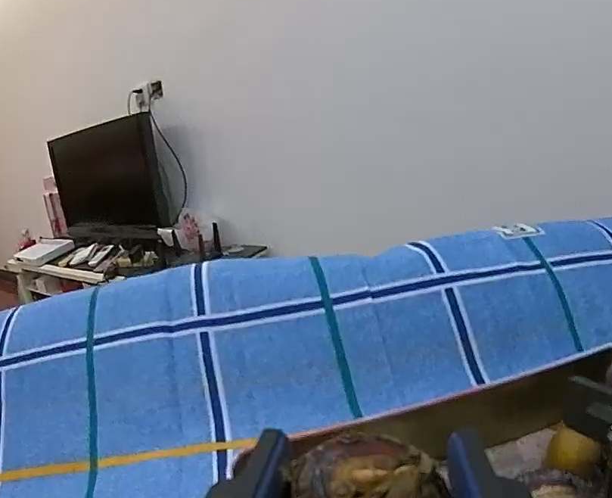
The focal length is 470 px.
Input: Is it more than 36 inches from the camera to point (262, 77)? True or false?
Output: True
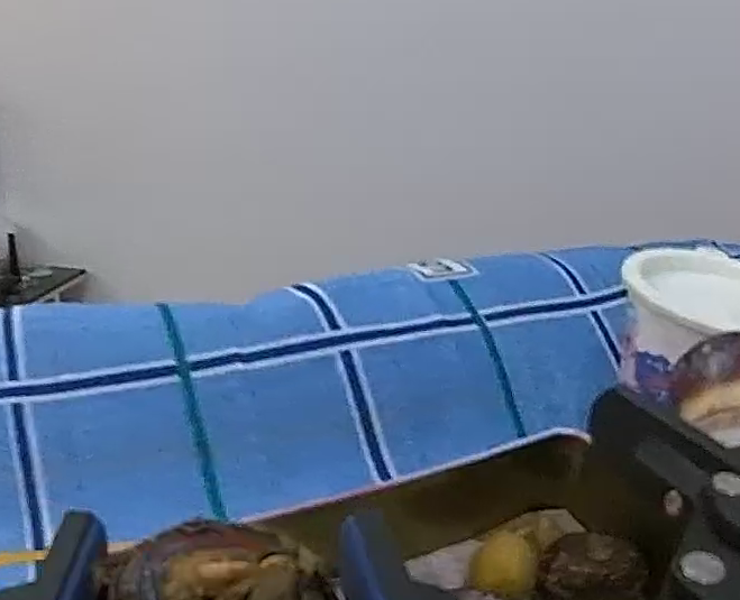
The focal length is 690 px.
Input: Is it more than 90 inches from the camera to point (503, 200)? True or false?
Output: False
